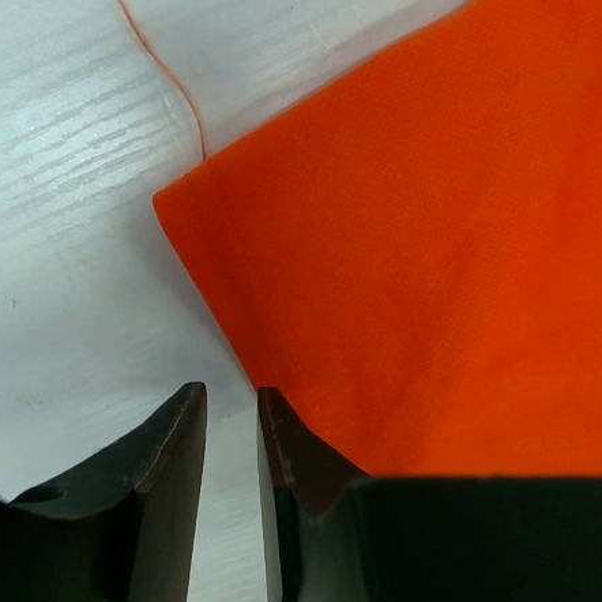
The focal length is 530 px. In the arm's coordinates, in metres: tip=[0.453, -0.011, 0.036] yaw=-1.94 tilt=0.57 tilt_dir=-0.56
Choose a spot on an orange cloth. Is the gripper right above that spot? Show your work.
Orange cloth: at (441, 252)
Where the gripper would land: (234, 369)
Error right in the image ~ 0.058 m
Error up in the image ~ 0.035 m
Image right, in the arm's axes = (cos(yaw), sin(yaw)) = (cos(-1.94), sin(-1.94)) = (-0.361, -0.933)
Image up, in the arm's axes = (-sin(yaw), cos(yaw)) = (0.933, -0.361)
Move = error right * image right + error up * image up = 0.058 * (-0.361, -0.933) + 0.035 * (0.933, -0.361) = (0.012, -0.067) m
Target = tip + move = (0.453, -0.011) + (0.012, -0.067) = (0.465, -0.078) m
Distance to move = sqrt(0.012**2 + (-0.067)**2) = 0.068 m
Lined up (within 0.02 m)? 0.068 >= 0.02, so no
